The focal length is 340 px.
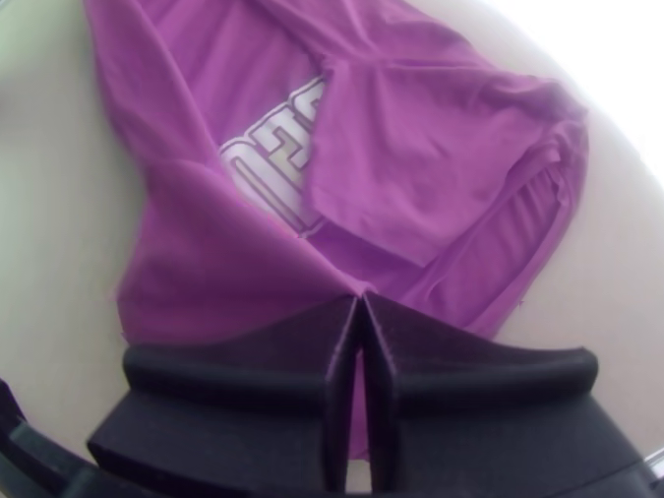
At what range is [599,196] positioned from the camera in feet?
0.807

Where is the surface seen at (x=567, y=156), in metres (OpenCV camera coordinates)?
(0.202, -0.075, 0.232)

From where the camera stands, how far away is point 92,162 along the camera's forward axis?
8.75 inches

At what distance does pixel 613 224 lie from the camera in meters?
0.240

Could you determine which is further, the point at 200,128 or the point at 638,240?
the point at 638,240

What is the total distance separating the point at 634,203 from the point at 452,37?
262 millimetres

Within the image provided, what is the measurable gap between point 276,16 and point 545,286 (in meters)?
0.329

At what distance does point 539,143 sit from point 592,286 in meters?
0.133

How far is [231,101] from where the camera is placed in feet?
0.784

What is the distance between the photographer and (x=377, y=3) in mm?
268

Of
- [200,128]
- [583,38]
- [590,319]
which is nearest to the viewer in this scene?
[200,128]

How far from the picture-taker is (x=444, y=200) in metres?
0.216

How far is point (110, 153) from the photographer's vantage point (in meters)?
0.225

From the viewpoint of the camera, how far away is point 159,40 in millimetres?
198

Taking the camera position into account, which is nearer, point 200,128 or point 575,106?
point 200,128

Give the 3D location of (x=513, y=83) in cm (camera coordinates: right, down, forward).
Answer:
(15.3, -13.9, 23.3)

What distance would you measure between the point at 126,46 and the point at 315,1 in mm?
177
